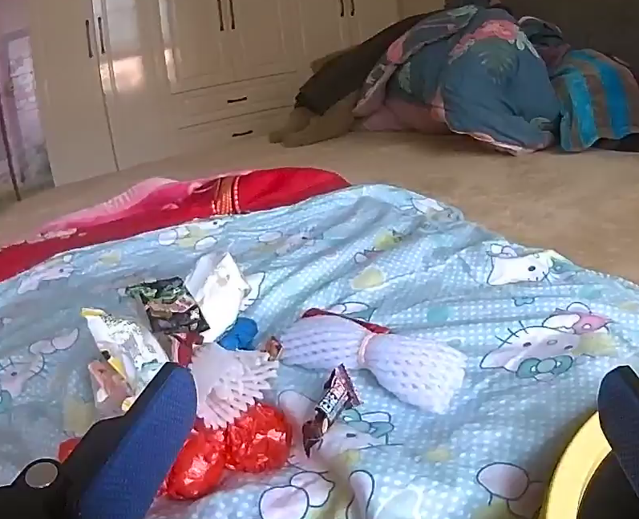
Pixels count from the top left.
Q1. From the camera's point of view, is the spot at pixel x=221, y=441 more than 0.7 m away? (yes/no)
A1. no

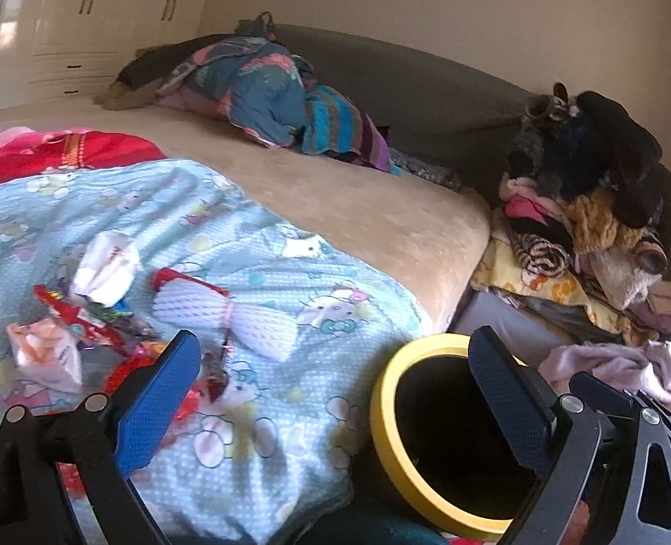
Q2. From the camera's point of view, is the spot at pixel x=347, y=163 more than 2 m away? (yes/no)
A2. no

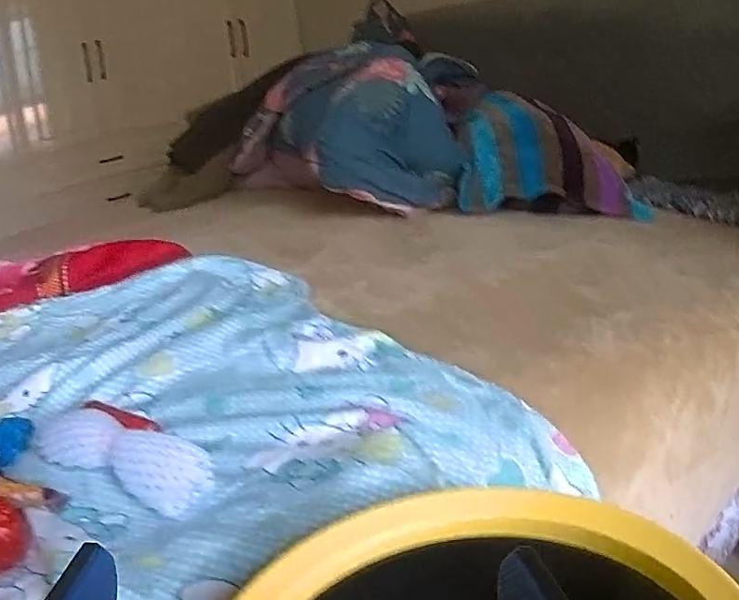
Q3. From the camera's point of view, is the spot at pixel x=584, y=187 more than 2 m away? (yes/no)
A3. no

